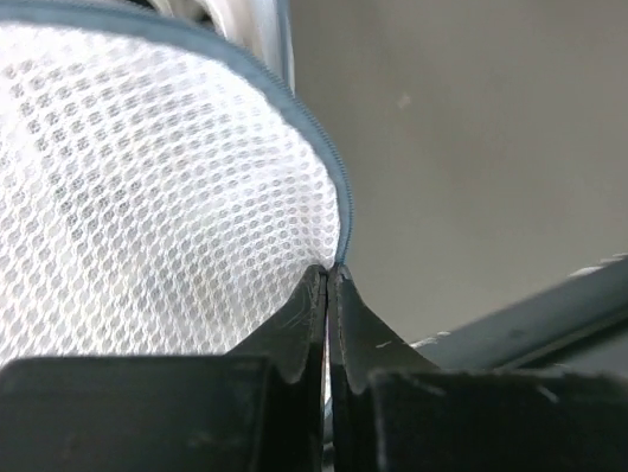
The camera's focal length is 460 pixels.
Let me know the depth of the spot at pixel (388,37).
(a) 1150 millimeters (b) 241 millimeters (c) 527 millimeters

(b) 241 millimeters

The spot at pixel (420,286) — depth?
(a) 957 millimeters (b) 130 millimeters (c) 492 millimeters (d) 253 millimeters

(d) 253 millimeters

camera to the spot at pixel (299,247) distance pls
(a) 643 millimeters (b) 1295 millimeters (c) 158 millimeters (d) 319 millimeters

(c) 158 millimeters

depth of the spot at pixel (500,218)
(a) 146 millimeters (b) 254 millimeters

(b) 254 millimeters

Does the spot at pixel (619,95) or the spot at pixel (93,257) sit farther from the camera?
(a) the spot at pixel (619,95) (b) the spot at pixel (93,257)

(a) the spot at pixel (619,95)

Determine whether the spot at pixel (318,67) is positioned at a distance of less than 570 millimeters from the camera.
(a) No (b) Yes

(b) Yes

